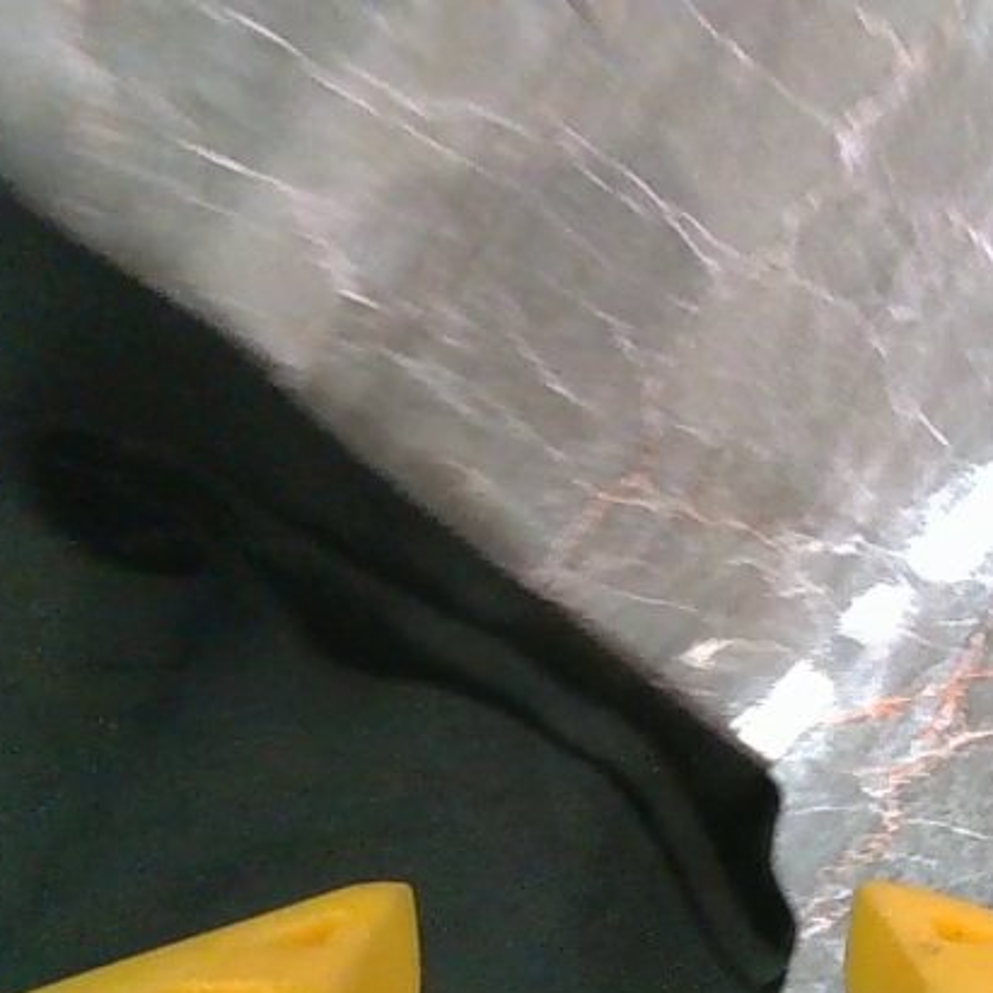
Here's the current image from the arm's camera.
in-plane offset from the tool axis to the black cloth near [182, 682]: Left 6.1 centimetres and up 0.4 centimetres.
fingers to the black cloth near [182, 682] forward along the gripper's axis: 3.9 centimetres.
